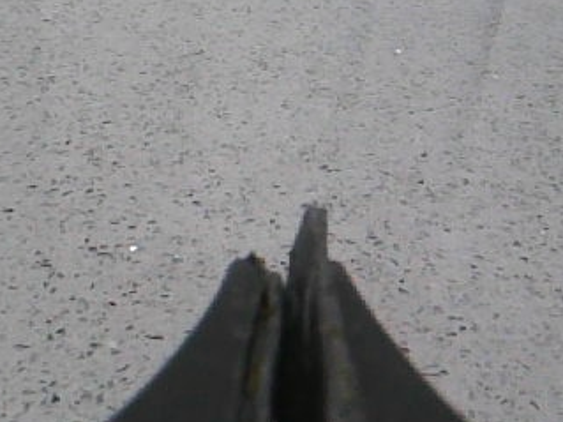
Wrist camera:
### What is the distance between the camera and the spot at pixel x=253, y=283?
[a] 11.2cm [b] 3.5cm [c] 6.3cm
a

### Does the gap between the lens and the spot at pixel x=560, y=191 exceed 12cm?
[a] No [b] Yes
b

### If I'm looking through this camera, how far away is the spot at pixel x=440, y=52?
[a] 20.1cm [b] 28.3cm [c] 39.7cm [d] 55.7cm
c

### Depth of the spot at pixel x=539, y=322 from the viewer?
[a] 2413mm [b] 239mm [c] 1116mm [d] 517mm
b

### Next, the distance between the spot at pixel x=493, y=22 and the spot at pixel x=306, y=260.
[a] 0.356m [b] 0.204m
a

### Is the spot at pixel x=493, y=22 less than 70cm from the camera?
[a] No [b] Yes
b

